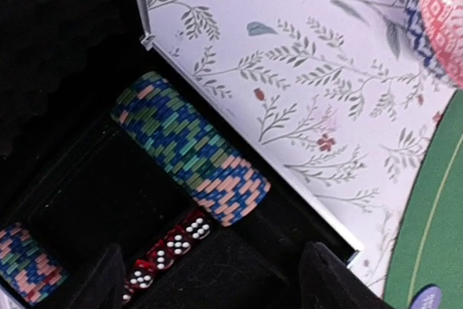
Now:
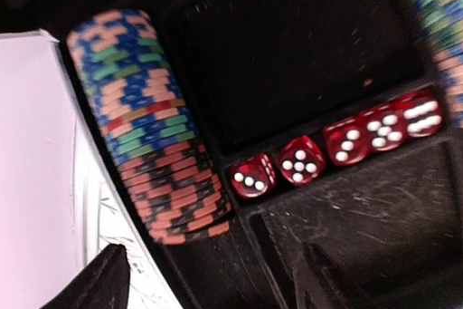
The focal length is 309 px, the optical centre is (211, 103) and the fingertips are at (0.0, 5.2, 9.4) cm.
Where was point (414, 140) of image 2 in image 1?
[200, 241]
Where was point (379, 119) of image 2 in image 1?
[172, 239]
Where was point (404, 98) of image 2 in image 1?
[183, 221]
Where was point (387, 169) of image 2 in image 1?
[199, 257]
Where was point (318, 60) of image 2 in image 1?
[126, 213]
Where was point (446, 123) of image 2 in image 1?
[214, 225]
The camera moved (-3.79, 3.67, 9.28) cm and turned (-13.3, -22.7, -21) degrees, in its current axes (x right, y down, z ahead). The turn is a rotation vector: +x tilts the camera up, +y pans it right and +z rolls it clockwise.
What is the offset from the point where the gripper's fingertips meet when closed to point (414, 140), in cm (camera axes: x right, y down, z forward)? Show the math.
Same point in image 1: (200, 241)
Lens distortion: too large to triangulate
Estimated depth ≈ 11.1 cm
Right of the camera ≈ 8.6 cm
Down from the camera ≈ 1.6 cm
From the fingertips = (right, down, depth) − fingertips = (8.6, 1.6, 11.1) − (0.0, 5.2, 9.4) = (8.6, -3.6, 1.7) cm
Would closing now pinch that exact spot? no
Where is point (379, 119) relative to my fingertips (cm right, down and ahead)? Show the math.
Same point in image 1: (172, 239)
Lens distortion: too large to triangulate
Estimated depth ≈ 11.4 cm
Right of the camera ≈ 6.9 cm
Down from the camera ≈ 0.6 cm
From the fingertips = (right, down, depth) − fingertips = (6.9, 0.6, 11.4) − (0.0, 5.2, 9.4) = (6.9, -4.6, 2.0) cm
Would closing now pinch that exact spot? no
